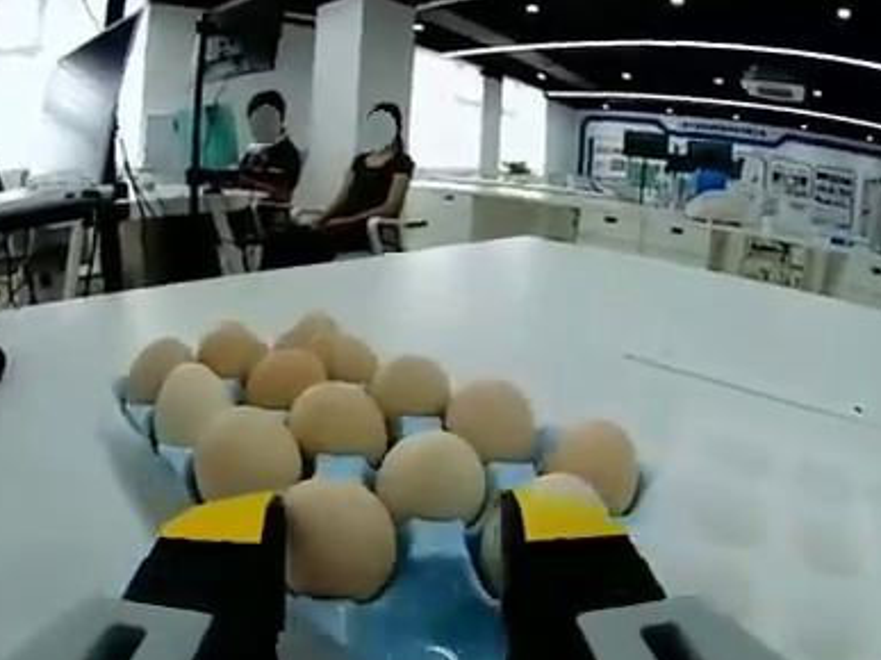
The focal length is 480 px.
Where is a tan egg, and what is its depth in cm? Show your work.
Position in the image: (335, 417)
Opposite edges: (289, 415), (384, 426)
Apparent size = √((384 - 289)² + (426 - 415)²) = 96 px
Physical size ≈ 3.9 cm
Depth = focal length · physical size / apparent size = 480 · 3.9 / 96 = 19.5 cm
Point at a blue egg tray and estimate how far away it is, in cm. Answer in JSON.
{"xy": [426, 640], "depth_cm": 10.6}
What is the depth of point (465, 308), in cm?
52.4
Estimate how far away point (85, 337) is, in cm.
36.3
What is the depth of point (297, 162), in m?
2.741
